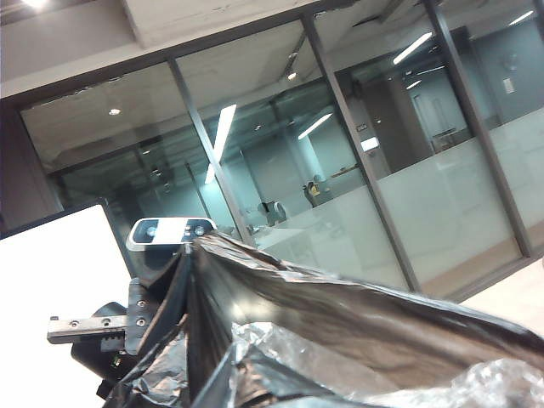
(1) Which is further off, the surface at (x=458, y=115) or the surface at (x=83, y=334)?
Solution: surface at (x=458, y=115)
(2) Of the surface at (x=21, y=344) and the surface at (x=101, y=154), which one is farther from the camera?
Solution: surface at (x=101, y=154)
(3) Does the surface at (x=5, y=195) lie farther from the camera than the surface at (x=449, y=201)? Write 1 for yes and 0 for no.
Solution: 0
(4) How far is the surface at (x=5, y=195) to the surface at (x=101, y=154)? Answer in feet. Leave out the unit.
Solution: 3.4
